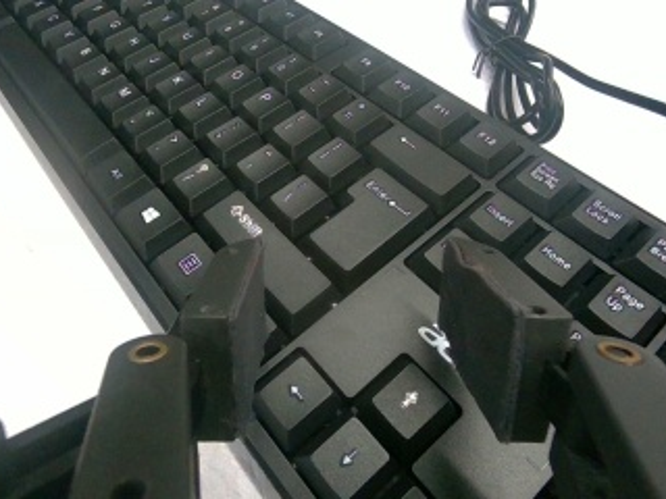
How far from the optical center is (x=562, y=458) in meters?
0.07

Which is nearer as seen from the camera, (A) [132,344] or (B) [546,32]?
(A) [132,344]

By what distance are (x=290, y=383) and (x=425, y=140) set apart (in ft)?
0.29

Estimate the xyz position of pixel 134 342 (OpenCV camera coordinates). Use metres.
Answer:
(-0.030, 0.014, 0.068)

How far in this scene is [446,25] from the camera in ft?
0.74

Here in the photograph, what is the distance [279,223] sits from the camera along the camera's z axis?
13.9 centimetres

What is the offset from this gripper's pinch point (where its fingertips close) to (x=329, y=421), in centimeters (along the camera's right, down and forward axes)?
(-0.5, 3.5, -0.4)

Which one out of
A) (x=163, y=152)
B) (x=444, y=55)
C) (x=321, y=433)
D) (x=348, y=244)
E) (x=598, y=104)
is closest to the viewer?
(x=321, y=433)

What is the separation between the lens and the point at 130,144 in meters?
0.16

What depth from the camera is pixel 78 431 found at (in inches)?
2.37

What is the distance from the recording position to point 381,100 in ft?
0.54

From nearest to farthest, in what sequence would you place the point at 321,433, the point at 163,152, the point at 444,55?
the point at 321,433, the point at 163,152, the point at 444,55

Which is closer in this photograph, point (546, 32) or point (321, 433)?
point (321, 433)

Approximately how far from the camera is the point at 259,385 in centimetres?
11.1

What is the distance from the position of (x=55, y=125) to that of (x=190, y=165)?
0.06 meters

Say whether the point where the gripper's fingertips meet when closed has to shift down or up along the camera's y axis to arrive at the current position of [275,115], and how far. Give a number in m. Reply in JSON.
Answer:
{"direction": "up", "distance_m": 0.054}

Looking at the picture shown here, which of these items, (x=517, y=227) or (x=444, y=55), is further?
(x=444, y=55)

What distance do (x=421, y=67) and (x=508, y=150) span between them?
8.1 centimetres

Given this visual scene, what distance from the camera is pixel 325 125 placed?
0.527 feet

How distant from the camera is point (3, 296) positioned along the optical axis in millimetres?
145

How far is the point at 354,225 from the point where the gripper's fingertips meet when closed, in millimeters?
24

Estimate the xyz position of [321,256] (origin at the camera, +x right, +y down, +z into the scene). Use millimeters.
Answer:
(-3, 2, 130)

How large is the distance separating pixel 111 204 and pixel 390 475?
0.12m

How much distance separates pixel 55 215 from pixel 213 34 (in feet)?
0.33

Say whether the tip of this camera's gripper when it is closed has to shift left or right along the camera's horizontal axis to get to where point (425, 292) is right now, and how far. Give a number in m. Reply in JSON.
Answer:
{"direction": "right", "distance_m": 0.021}

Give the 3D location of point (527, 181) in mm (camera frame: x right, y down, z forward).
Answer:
(58, -20, 138)
